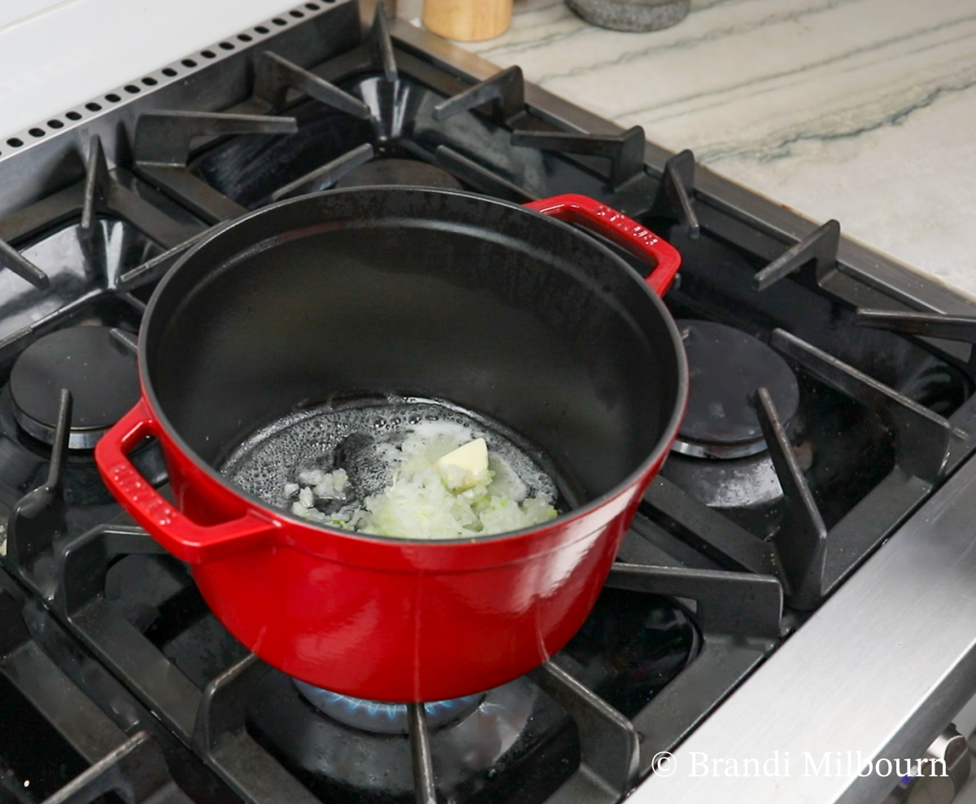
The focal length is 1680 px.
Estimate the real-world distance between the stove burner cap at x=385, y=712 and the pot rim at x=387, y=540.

168 millimeters

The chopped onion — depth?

840 millimeters

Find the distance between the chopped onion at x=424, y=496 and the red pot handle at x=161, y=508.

191 millimeters

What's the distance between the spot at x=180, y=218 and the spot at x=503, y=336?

232 millimeters

